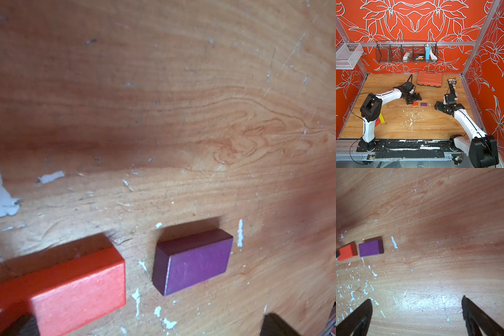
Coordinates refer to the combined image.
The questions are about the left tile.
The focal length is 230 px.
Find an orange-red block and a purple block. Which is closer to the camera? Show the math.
Orange-red block: at (64, 298), depth ≈ 10.1 cm
Purple block: at (193, 262), depth ≈ 14.8 cm
Depths: 10.1 < 14.8
Closer: orange-red block
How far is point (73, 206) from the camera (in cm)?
10.8
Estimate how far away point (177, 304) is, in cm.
17.7
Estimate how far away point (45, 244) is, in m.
0.106
